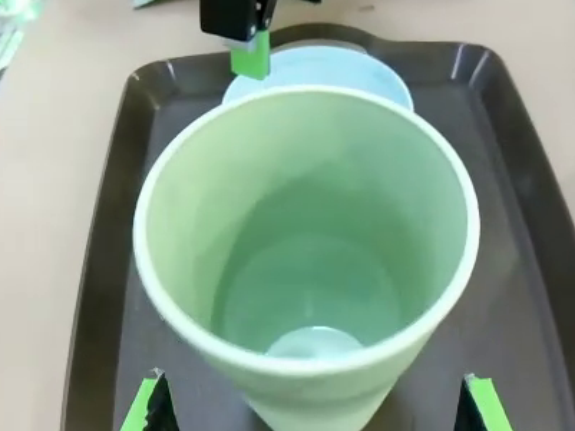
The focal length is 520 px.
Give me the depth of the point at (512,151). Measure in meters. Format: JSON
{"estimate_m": 0.325}
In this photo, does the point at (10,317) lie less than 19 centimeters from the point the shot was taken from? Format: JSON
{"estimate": false}
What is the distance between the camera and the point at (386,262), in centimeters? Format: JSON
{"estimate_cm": 19.5}
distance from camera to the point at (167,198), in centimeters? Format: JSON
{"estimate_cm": 14.2}
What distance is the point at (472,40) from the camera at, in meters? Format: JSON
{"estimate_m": 0.412}
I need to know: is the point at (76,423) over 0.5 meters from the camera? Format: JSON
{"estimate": false}
